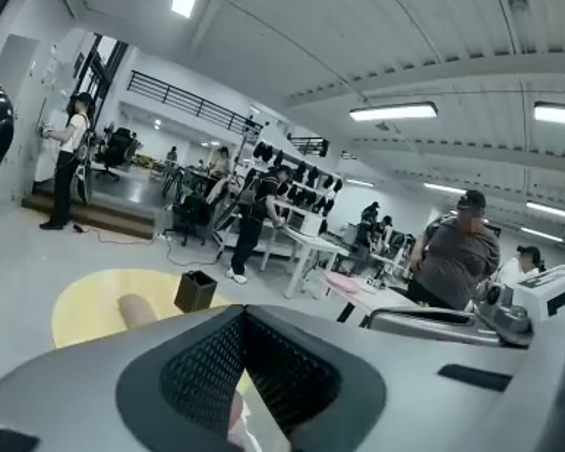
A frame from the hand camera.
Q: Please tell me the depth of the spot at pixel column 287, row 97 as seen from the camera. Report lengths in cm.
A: 363 centimetres.
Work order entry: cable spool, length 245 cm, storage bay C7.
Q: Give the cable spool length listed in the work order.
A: 245 cm
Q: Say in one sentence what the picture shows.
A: A gripper's camera looks out over a yellow surface with a dark container on it, in a large white workshop where several people are working.
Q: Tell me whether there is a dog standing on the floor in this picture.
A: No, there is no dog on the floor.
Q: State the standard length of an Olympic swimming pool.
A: 50 metres
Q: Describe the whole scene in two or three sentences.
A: This is a wide, tilted view of a bright, busy workshop where several people stand at white tables and equipment. A round yellow surface with a small dark open container sits in front of the camera, and part of the gripper fills the bottom of the view. Behind the people are racks of dark items, an upper level with a black railing, and a white ceiling with long lights.
